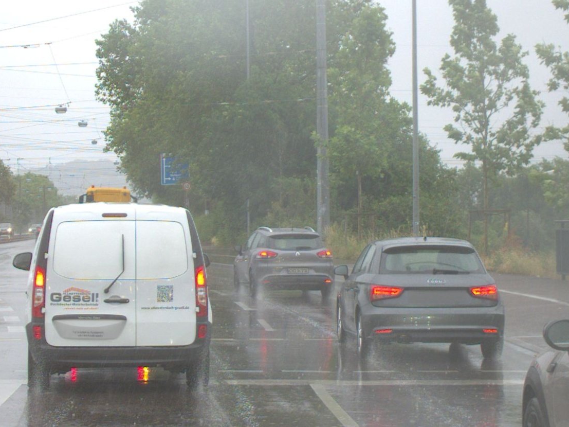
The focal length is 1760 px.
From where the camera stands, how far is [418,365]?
1993cm

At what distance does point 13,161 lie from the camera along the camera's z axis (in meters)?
16.0

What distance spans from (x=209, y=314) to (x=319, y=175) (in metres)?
60.7

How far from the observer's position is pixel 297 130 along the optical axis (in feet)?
246

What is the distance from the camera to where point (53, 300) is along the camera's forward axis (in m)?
16.0

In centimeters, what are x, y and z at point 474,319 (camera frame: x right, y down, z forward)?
(212, 118, 1982)

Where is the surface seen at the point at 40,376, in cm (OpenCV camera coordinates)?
(-220, 146, 1583)

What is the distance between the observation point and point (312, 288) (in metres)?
35.7

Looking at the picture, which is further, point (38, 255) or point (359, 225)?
point (359, 225)

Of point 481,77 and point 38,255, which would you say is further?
point 481,77

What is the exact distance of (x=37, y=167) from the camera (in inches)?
626

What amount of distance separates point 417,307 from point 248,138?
188 feet

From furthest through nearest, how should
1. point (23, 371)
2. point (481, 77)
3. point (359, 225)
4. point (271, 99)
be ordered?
point (271, 99)
point (359, 225)
point (481, 77)
point (23, 371)

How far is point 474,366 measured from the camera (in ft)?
64.8

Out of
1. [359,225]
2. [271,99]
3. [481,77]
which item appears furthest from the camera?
[271,99]

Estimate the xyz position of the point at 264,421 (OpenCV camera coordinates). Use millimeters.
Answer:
(-160, 1686, 14401)

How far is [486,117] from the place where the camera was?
49759 mm

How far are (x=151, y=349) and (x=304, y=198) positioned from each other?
197ft

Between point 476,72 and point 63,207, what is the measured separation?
33.6 metres

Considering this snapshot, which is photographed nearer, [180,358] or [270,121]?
[180,358]

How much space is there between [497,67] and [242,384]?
34465mm

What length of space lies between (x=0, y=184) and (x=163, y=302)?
1.82 metres

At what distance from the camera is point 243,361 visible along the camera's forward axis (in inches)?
629
